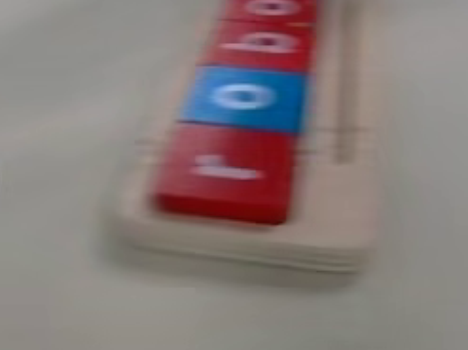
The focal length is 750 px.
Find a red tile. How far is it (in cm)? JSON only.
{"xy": [222, 173], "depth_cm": 17.7}
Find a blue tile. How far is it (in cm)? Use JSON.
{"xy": [230, 97], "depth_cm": 20.5}
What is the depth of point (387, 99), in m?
0.23
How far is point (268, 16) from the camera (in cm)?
25.2
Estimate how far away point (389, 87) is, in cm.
23.1
